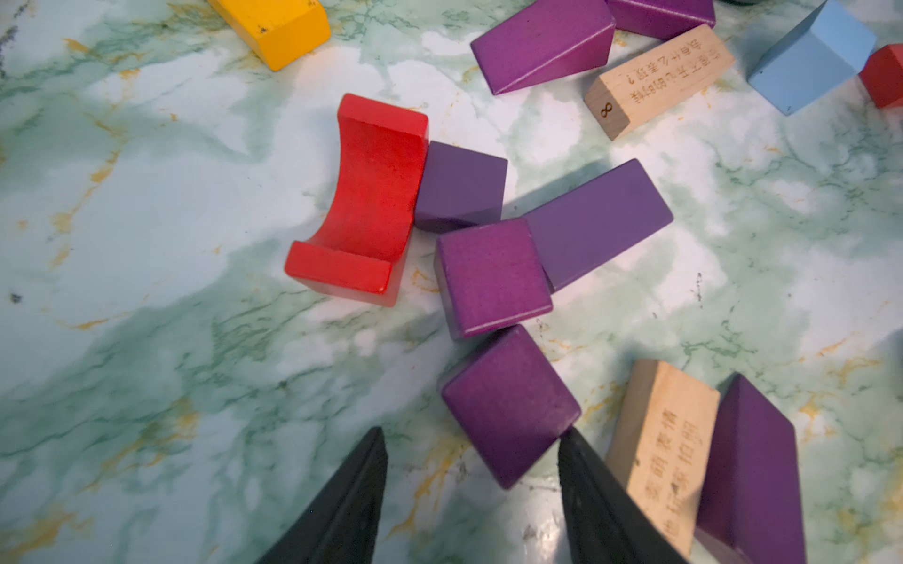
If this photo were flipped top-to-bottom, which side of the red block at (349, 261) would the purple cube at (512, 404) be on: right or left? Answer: Right.
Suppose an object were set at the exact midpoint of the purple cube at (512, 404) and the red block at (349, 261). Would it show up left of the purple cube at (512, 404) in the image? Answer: Yes.
